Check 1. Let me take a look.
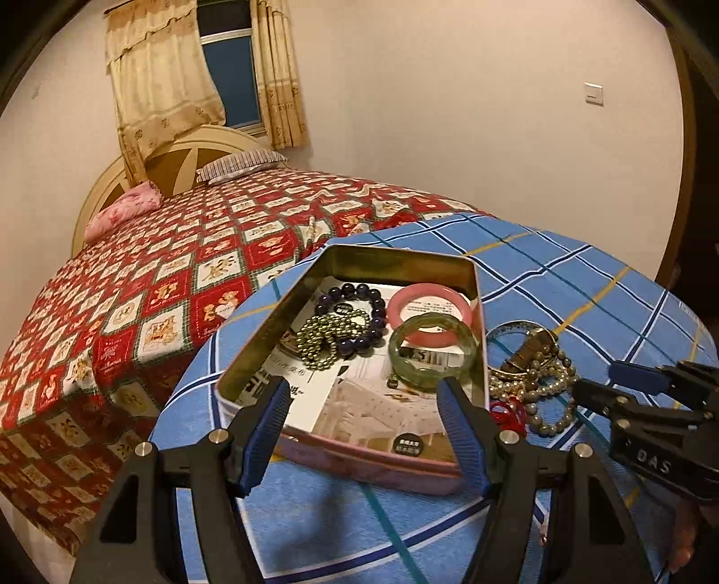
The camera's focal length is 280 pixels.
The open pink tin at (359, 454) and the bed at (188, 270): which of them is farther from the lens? The bed.
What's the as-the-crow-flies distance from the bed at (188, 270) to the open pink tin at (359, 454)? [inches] 17 in.
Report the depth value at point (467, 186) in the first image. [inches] 56 in.
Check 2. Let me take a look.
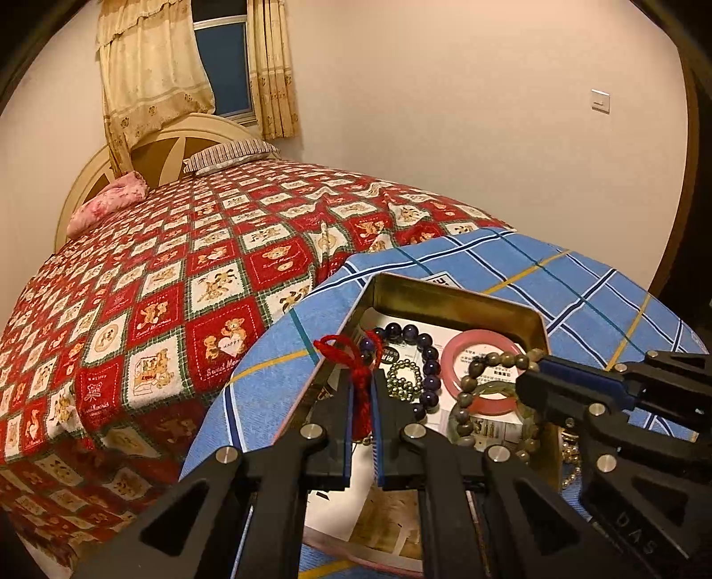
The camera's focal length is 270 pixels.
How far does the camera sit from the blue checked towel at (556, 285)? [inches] 11 in.
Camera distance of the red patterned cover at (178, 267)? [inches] 15 in.
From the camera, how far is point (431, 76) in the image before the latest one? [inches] 46 in.
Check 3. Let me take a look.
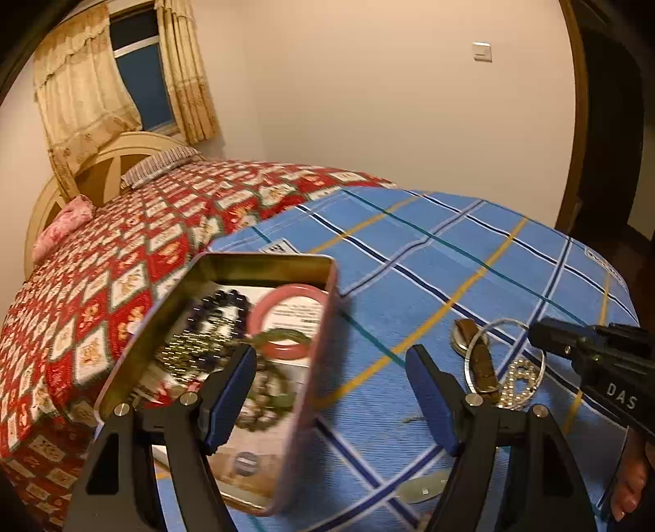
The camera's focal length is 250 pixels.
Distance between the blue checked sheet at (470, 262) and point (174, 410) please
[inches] 11 in.
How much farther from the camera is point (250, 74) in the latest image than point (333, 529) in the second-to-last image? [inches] 59 in.
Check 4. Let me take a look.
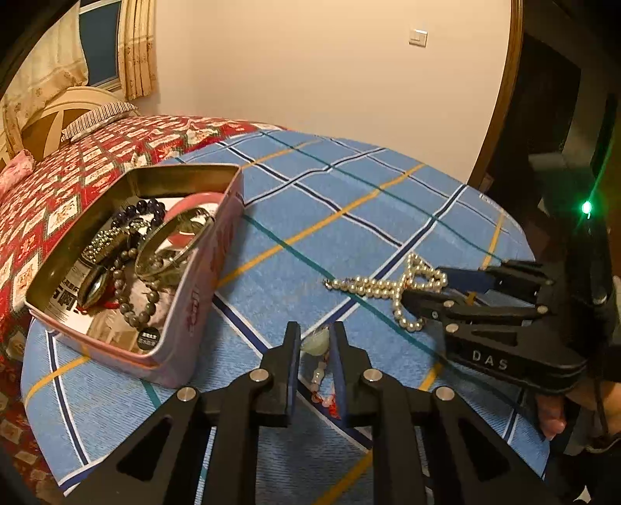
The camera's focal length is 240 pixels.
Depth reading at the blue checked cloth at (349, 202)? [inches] 10 in.
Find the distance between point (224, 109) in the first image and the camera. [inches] 60 in.
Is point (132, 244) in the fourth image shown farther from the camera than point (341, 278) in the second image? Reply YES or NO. NO.
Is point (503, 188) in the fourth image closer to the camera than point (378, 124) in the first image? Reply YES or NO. YES.
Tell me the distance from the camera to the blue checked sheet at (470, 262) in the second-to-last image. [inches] 10 in.
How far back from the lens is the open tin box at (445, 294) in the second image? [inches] 9 in.
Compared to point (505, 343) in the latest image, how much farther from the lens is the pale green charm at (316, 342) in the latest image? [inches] 2 in.
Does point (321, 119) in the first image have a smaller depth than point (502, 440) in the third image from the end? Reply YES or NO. NO.
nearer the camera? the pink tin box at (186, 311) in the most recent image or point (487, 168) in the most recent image The pink tin box at (186, 311) in the most recent image.
